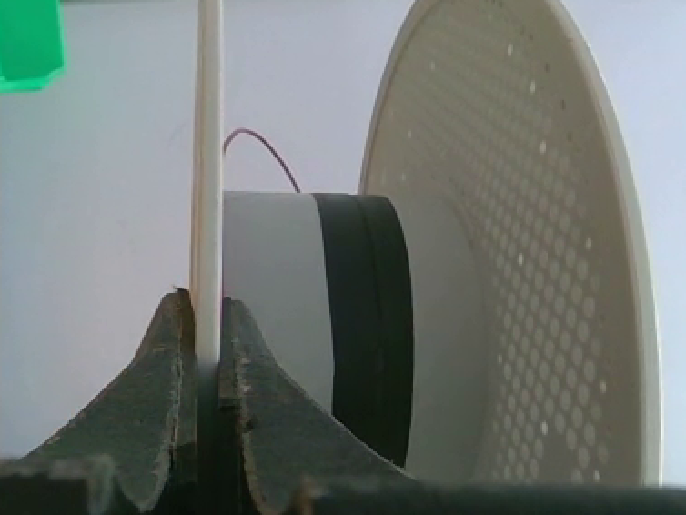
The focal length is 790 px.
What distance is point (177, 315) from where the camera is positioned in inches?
4.96

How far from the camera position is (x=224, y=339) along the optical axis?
11.7 cm

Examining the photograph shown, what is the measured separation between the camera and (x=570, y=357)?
14.5 centimetres

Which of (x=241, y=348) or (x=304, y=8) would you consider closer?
(x=241, y=348)

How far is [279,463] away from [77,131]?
0.88 meters

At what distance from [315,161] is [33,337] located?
381mm

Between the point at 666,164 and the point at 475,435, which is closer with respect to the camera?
the point at 475,435

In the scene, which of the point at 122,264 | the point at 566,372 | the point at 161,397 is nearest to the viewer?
the point at 161,397

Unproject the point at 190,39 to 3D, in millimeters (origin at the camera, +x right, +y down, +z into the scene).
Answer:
(-189, -269, 944)

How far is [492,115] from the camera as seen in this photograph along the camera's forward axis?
0.18m

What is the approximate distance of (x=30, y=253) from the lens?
2.741ft

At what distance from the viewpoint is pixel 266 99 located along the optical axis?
37.12 inches

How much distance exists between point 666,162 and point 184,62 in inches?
22.85

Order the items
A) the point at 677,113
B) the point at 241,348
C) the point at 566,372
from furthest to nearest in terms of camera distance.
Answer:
1. the point at 677,113
2. the point at 566,372
3. the point at 241,348

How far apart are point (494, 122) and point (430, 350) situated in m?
0.05

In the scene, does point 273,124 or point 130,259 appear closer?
point 130,259

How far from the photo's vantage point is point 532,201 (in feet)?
0.54

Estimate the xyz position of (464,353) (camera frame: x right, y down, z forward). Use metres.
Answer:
(0.026, 0.021, 0.178)

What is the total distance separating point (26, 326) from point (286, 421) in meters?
0.80

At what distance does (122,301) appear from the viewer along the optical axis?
0.85 meters

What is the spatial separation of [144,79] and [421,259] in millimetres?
804

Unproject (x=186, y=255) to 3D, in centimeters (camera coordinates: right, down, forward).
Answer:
(-17.9, -0.2, 88.0)

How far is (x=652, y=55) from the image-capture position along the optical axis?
100.6cm
